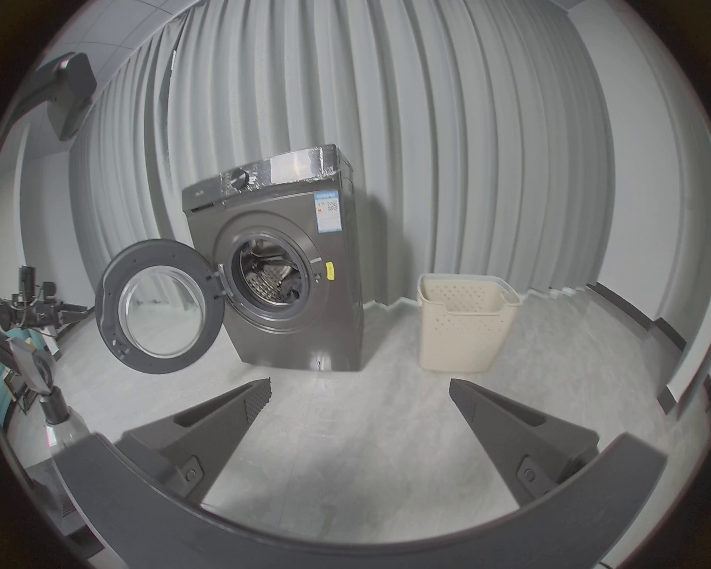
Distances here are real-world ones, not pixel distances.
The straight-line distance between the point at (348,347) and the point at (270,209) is 0.562 m.
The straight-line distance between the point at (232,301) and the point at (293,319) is 0.277 m.
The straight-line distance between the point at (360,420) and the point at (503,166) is 1.506 m.
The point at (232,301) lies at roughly 0.698 m from the camera.
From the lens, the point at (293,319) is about 0.696 m away.
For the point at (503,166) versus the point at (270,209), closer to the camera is the point at (270,209).
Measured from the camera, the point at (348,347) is 0.728 m away.
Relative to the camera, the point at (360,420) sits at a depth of 0.596 m.
